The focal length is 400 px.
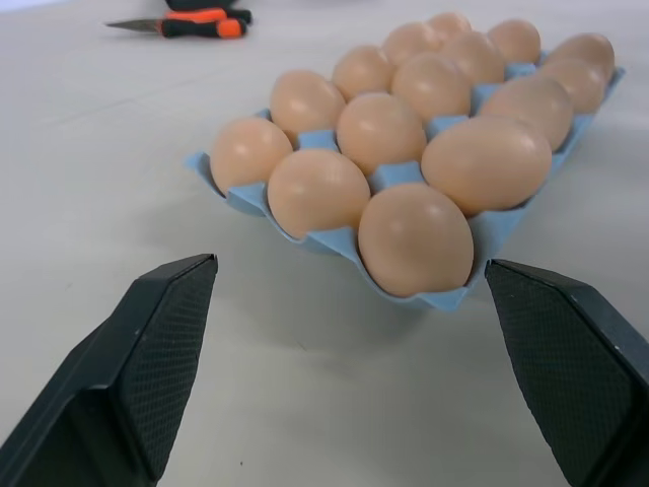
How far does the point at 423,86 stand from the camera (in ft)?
0.677

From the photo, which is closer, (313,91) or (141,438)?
(141,438)

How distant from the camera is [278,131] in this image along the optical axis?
194 mm

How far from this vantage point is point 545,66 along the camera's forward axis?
0.225m

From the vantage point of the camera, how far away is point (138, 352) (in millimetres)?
61

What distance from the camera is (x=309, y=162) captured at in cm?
16.0

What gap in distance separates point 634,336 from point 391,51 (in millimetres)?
224

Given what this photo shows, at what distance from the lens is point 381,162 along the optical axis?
18.0 cm

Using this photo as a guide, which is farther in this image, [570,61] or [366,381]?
[570,61]

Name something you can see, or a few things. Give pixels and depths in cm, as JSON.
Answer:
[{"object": "light blue egg carton", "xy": [331, 241], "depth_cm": 14.5}]

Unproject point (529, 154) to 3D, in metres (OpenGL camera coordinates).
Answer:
(0.076, 0.034, -0.148)

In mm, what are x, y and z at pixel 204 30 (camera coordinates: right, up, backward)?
(-128, 229, -422)

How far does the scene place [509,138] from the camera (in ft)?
0.487

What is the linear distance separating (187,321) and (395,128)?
0.435ft

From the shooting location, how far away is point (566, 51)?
0.773ft

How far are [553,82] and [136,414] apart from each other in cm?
20.5

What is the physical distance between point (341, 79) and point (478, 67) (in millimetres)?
78
